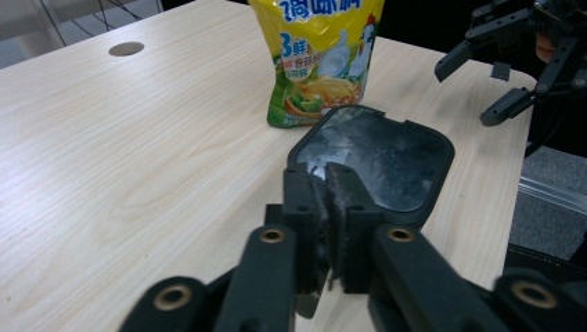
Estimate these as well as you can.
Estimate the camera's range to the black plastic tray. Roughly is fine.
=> 6 in.
